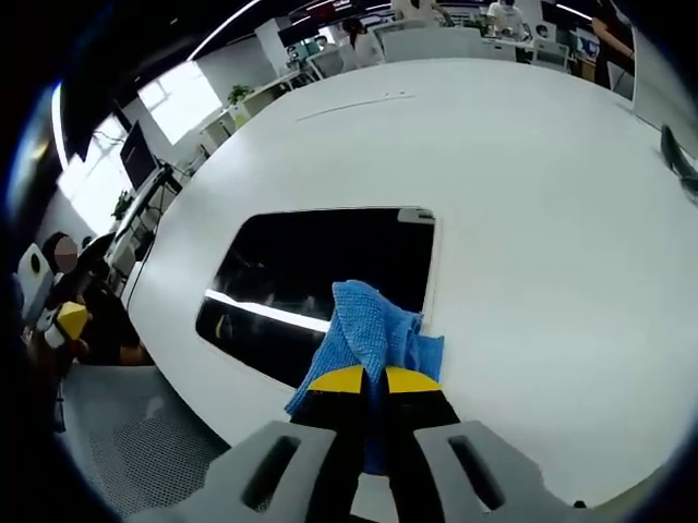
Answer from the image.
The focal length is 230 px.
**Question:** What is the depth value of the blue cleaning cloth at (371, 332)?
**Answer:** 10.8 cm

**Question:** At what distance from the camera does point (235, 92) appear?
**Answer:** 289.1 cm

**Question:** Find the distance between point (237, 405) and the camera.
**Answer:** 14.1 cm

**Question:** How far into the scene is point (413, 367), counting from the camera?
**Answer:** 10.8 cm

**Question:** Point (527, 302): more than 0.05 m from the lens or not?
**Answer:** Yes

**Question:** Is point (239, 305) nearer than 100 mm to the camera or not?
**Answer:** No

